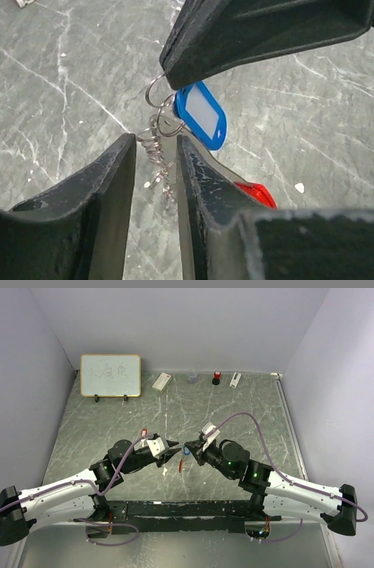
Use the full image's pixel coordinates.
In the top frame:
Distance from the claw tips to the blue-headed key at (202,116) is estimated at 2.4 cm.
